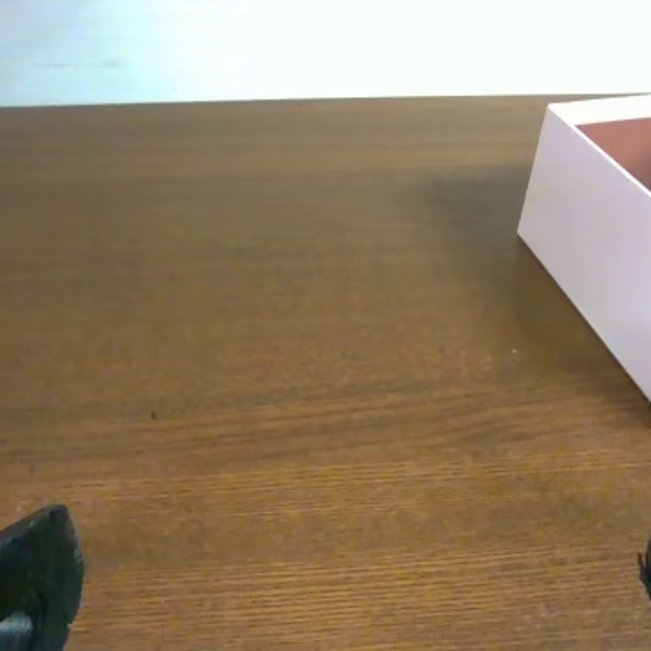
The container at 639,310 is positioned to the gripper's right.
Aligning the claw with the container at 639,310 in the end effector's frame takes 0.140 m right and 0.053 m down.
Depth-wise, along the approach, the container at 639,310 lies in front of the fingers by 0.204 m.
